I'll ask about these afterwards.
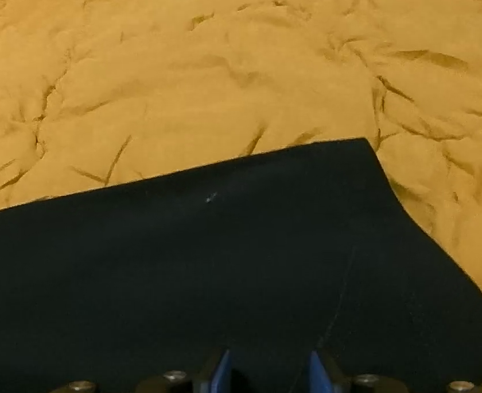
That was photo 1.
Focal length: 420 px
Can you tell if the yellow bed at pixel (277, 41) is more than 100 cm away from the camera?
no
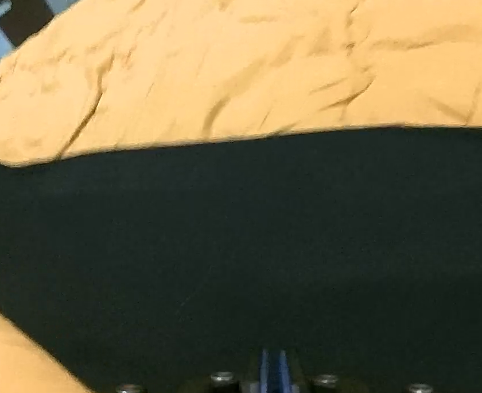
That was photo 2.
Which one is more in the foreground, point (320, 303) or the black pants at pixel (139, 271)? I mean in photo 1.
point (320, 303)
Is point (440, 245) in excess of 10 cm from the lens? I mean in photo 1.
yes
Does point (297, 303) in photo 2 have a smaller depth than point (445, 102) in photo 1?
yes
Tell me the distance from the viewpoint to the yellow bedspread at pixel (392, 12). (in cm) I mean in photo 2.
44.7 cm
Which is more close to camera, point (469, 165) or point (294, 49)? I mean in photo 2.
point (469, 165)
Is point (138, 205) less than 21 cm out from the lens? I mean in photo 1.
no
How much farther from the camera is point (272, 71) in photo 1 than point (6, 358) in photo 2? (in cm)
17.1 cm
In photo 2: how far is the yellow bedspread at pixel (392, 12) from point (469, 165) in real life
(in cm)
29.1 cm
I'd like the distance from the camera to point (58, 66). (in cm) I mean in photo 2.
72.0 cm
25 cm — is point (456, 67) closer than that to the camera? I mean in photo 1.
no
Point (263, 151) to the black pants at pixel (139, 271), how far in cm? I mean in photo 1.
13.8 cm
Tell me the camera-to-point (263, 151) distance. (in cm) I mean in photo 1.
32.2 cm
